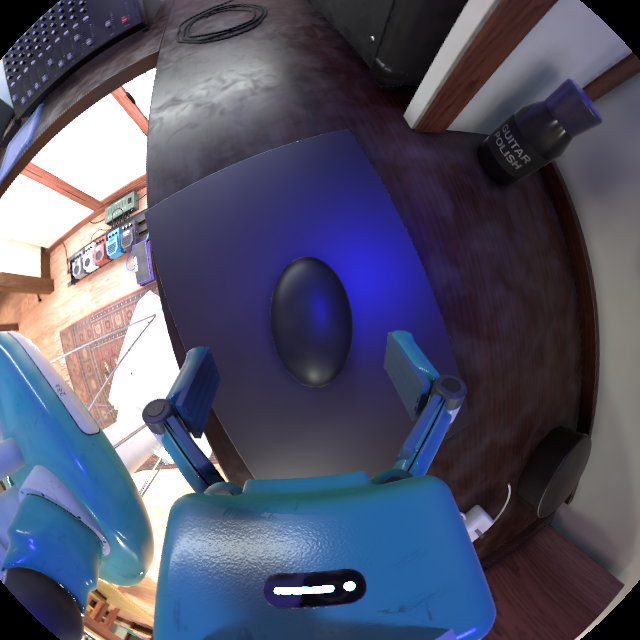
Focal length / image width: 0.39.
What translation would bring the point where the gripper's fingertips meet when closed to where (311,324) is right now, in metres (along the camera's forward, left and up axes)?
(0.033, -0.005, 0.018)

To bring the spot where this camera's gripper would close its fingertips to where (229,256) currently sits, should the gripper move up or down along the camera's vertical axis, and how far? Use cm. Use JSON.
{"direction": "up", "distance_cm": 7.4}

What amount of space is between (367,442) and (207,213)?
0.832 ft

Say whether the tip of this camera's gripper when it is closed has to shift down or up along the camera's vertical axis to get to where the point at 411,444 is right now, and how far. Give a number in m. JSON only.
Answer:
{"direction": "down", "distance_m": 0.020}

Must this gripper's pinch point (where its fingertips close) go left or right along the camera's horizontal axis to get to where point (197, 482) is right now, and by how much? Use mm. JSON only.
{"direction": "left", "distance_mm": 30}

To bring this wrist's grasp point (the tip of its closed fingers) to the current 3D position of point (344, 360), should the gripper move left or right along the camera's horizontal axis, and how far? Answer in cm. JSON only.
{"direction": "right", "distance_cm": 2.9}

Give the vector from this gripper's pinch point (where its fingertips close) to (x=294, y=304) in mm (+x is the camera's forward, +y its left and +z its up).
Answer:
(34, 6, 31)

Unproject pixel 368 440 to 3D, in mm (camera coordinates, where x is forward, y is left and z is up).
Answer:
(207, -45, -111)

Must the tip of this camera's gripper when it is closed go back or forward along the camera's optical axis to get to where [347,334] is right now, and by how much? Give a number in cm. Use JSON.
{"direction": "forward", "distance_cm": 4.2}

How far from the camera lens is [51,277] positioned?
832mm

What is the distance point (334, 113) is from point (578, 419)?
0.631 meters

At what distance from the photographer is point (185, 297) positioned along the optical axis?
7.60 inches

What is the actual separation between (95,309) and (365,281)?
4.346 ft

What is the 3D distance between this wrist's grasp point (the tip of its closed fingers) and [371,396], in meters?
0.102

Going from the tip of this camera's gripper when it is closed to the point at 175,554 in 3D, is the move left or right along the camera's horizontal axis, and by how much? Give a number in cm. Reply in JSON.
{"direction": "left", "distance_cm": 1.9}

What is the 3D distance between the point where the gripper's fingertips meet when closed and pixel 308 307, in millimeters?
44

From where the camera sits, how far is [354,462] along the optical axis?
20.7 cm

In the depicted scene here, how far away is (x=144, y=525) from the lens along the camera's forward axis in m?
0.204

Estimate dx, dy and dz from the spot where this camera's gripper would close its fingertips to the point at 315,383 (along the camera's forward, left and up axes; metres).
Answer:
(0.043, -0.008, -0.026)

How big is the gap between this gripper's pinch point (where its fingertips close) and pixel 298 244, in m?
0.106
